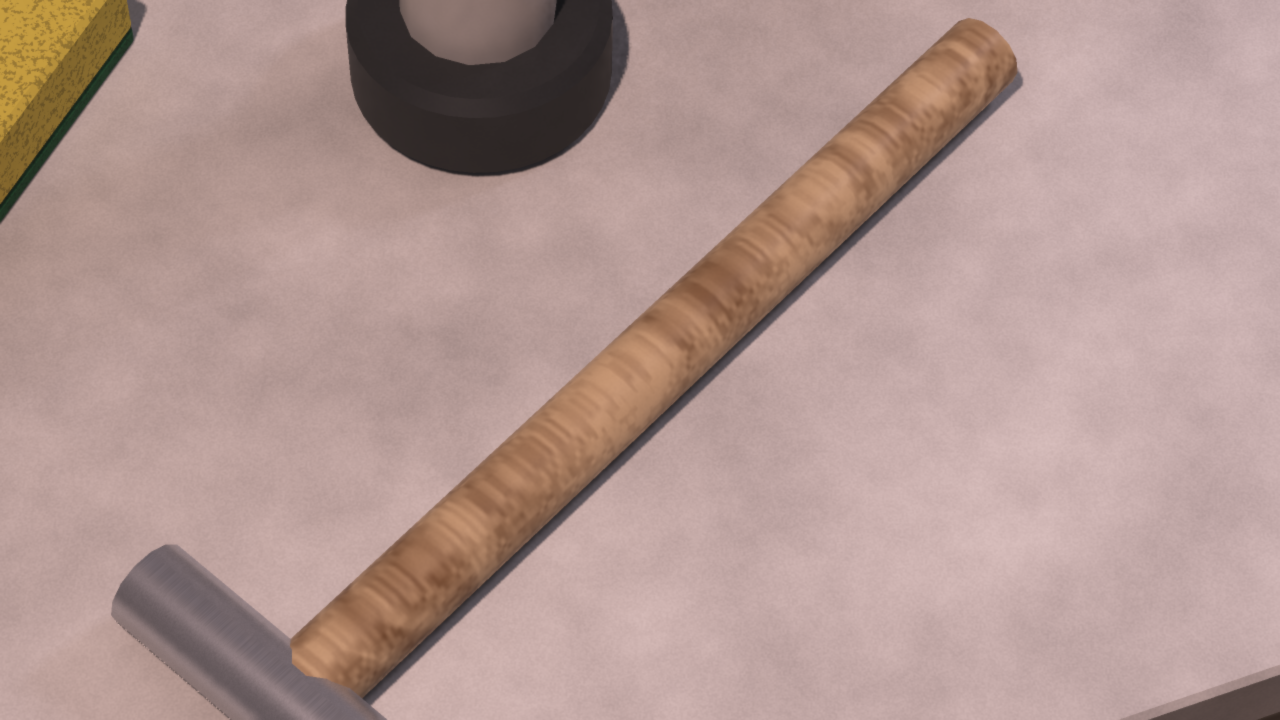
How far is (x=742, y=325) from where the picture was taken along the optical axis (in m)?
0.93

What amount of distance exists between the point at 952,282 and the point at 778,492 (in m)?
0.09

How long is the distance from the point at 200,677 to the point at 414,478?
94mm

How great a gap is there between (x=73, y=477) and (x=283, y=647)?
9.7cm

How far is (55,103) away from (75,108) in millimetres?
15

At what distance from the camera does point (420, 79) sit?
0.95 meters

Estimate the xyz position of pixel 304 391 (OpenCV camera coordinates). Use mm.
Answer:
(-98, 9, 929)

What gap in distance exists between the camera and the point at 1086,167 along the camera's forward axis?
97.9cm

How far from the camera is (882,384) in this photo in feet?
3.06

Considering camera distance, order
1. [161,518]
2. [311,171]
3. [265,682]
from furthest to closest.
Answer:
[311,171] → [161,518] → [265,682]

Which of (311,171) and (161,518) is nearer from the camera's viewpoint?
(161,518)

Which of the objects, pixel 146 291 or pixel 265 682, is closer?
pixel 265 682

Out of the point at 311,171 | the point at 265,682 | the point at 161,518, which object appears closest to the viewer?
the point at 265,682

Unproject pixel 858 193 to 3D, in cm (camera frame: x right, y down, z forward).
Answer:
(6.5, -4.9, 94.5)

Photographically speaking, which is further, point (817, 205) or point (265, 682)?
point (817, 205)

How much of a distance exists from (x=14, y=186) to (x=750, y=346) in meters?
0.23

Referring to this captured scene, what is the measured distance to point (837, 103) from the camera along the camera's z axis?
0.99 meters

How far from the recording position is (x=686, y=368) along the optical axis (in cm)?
91.3

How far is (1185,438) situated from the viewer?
3.037 ft

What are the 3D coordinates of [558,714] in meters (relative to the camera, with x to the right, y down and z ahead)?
(-0.022, 0.097, 0.873)

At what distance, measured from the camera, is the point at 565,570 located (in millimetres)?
898

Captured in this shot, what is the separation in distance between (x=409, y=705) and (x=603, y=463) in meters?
0.09

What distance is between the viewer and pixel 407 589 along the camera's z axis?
2.839 ft
